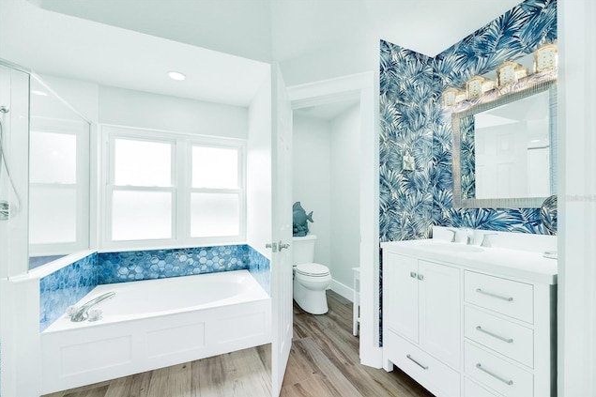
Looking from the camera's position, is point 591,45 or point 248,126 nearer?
point 591,45

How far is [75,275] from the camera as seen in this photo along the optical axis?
199cm

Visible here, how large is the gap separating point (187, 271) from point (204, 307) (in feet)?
2.81

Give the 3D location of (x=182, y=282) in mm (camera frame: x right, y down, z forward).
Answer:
(-1171, 854, 2496)

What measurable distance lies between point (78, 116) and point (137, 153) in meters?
0.54

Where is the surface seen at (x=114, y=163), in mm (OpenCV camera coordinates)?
(-1878, -356, 2512)

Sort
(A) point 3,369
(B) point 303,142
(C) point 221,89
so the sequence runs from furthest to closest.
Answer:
(B) point 303,142 → (C) point 221,89 → (A) point 3,369

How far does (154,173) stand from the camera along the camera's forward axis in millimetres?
2662

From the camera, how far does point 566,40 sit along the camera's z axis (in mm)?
431

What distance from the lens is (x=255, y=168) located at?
260 cm

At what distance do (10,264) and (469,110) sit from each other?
3185 millimetres

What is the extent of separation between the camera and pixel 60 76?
215cm

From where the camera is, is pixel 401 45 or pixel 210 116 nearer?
pixel 401 45

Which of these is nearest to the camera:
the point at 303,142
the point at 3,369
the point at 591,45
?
the point at 591,45

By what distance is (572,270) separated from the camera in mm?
435

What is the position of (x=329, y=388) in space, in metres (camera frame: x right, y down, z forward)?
(0.21, 1.23, 1.60)

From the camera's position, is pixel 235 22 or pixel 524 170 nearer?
pixel 524 170

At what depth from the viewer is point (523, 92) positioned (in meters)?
1.52

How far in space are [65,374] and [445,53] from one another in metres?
3.62

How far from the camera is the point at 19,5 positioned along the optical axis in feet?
4.71

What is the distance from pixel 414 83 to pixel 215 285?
2668mm

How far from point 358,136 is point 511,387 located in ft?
8.30

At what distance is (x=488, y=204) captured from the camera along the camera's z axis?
1692mm
